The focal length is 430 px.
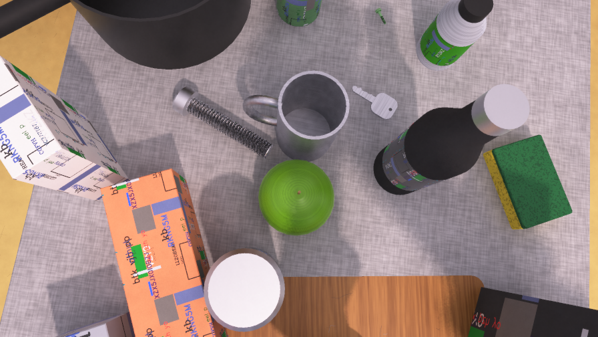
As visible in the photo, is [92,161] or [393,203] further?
[393,203]

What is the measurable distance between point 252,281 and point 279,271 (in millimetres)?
24

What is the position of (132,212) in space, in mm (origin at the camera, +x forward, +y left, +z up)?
(396, 154, -40)

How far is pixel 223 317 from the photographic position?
341 millimetres

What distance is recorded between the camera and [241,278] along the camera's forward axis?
13.69 inches

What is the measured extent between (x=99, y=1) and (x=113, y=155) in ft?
0.610

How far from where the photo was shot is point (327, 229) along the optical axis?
1.579 feet

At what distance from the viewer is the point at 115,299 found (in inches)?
17.84

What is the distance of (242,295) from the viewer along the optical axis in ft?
1.133

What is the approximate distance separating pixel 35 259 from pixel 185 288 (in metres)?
0.189

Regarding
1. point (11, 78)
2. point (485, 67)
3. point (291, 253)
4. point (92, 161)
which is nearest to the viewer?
point (11, 78)

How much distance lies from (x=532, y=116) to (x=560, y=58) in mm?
89

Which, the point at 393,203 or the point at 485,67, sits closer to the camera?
the point at 393,203

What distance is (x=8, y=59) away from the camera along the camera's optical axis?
141.0 cm

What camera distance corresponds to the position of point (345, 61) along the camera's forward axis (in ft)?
1.700

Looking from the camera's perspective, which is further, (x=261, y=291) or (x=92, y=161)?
(x=92, y=161)

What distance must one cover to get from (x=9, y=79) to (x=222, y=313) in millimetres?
244

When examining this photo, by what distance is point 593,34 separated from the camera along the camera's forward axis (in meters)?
1.576

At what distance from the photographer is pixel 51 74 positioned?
1.411m

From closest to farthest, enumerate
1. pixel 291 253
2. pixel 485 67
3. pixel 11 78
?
1. pixel 11 78
2. pixel 291 253
3. pixel 485 67

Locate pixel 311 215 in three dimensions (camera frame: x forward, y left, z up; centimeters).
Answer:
(41.6, -1.2, -4.6)

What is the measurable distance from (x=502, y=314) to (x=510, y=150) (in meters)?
0.179

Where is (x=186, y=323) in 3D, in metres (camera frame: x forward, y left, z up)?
(0.383, 0.100, -0.138)
